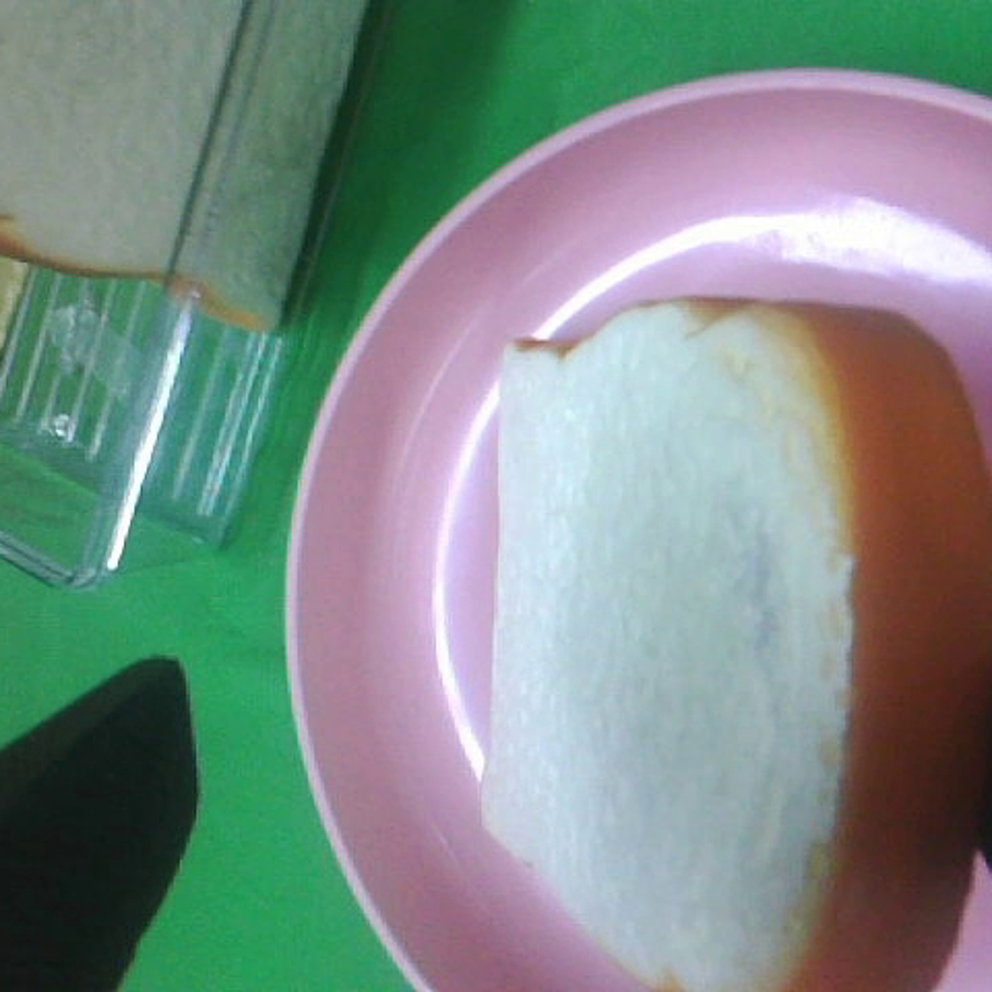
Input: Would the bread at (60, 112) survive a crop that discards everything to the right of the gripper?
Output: yes
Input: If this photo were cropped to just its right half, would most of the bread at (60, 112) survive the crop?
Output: no
